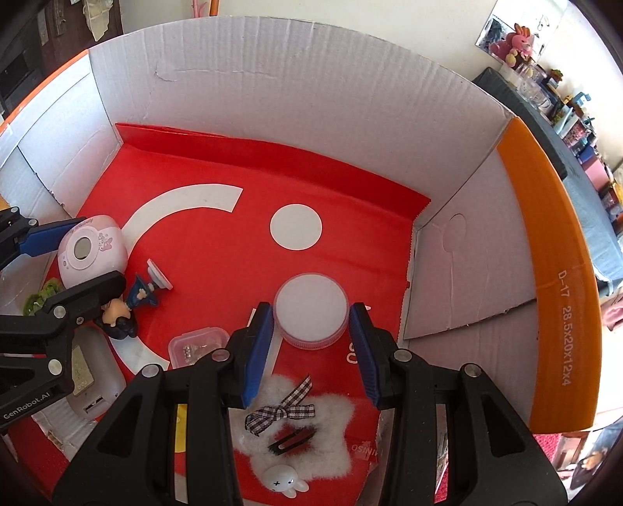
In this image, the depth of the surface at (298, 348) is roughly 0.107 meters.
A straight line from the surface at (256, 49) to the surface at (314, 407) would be 0.158 meters long.
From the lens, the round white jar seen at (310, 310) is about 0.106 meters away.
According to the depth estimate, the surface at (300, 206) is 0.139 meters from the camera.
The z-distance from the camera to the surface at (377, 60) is 0.073 meters.
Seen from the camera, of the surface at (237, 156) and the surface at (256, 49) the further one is the surface at (237, 156).
